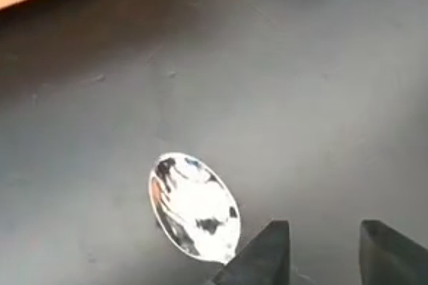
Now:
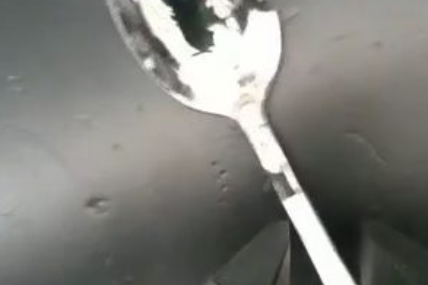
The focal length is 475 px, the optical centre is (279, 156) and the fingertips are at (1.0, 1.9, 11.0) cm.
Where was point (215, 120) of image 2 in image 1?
[210, 263]
